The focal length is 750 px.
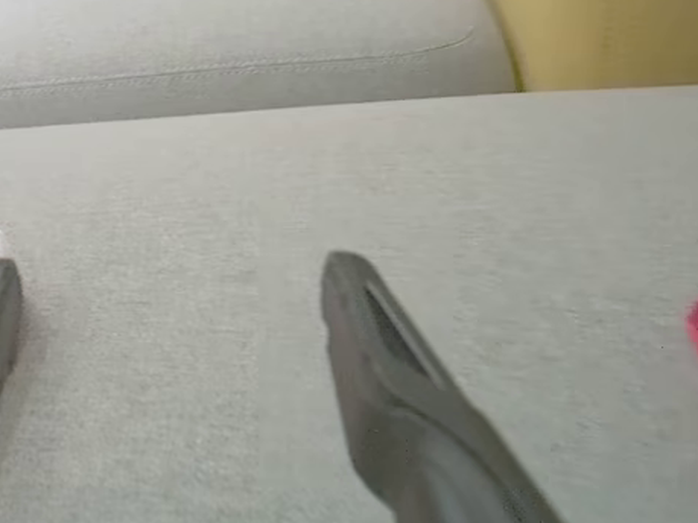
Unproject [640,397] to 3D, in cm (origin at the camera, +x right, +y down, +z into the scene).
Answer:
(8.7, 4.2, 26.2)

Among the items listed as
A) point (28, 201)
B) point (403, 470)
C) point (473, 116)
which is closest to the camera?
point (403, 470)

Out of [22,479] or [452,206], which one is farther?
[452,206]

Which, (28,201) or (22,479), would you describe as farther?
(28,201)

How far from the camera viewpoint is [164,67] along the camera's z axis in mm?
610

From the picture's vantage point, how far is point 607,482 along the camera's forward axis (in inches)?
9.36

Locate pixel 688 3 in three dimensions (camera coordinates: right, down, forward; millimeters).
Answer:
(215, -169, 540)

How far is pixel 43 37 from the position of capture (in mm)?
638

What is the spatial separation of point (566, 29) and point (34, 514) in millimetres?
517

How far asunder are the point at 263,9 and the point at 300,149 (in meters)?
0.297

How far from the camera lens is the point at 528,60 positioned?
25.86 inches

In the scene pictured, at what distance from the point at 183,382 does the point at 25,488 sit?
64 millimetres

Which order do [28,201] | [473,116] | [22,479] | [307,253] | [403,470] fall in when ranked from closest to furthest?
[403,470] → [22,479] → [307,253] → [28,201] → [473,116]

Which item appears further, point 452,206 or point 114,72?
point 114,72

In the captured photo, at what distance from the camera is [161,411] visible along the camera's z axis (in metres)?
0.252

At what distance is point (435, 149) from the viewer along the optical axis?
39.5 centimetres

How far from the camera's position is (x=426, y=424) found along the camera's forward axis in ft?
0.278

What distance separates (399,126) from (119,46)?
32.1cm

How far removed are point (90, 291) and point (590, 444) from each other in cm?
18.8

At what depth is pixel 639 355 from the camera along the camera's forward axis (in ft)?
0.905

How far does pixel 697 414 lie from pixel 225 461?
0.143 metres

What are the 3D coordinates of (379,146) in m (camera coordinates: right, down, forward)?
(0.014, -0.059, 0.400)

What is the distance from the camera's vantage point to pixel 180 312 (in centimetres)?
29.0
